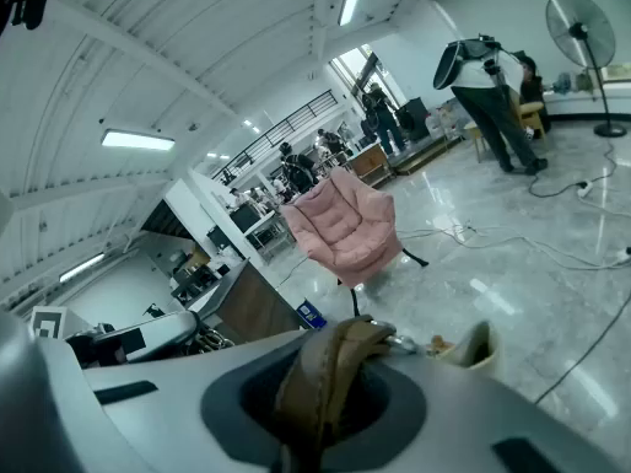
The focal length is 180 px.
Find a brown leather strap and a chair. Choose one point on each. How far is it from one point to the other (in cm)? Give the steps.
Brown leather strap: at (328, 375), depth ≈ 6.8 cm
Chair: at (346, 226), depth ≈ 138.8 cm
Difference across the image ≈ 27.1 cm
Depth difference = 138.8 - 6.8 = 132.0 cm
Total distance = sqrt(difference across the image^2 + depth difference^2) = sqrt(27.1^2 + 132.0^2) = 134.8 cm
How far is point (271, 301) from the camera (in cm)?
107.0
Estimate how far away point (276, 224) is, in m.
3.83
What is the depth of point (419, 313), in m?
0.93
